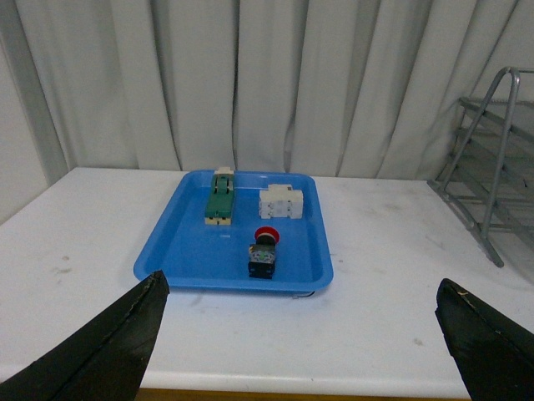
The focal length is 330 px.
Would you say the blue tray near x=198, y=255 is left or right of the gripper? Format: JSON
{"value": "left"}
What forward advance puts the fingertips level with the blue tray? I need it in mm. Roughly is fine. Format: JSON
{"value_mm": 322}
